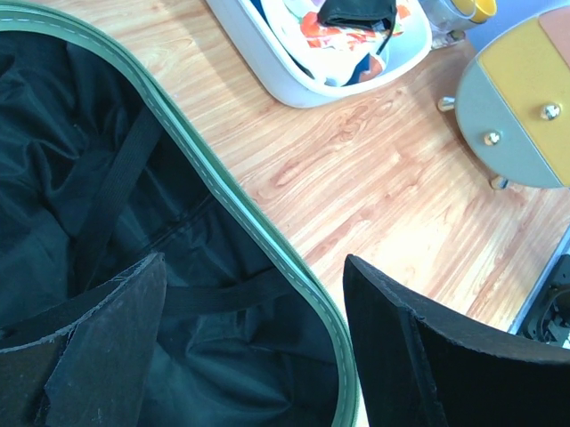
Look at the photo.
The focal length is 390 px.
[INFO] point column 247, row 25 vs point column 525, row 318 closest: Point column 247, row 25
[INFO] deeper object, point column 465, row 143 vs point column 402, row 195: Point column 465, row 143
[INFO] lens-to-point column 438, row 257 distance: 54cm
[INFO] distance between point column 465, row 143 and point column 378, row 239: 27cm
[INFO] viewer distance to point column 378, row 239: 50cm
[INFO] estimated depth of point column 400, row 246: 51cm
